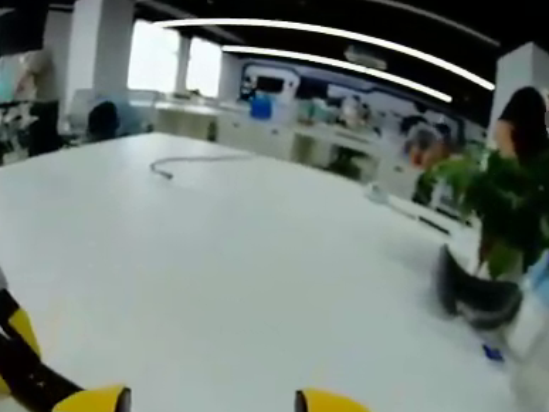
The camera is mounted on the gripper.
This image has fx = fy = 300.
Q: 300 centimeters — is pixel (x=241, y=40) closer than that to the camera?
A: No
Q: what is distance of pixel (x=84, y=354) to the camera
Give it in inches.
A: Approximately 7.9 inches.
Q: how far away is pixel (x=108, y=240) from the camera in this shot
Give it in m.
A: It's roughly 0.381 meters from the lens.
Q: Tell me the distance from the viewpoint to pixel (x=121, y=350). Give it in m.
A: Somewhere near 0.220 meters.
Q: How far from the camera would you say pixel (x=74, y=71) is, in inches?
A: Depth: 120.9 inches.
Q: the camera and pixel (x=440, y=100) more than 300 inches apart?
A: No
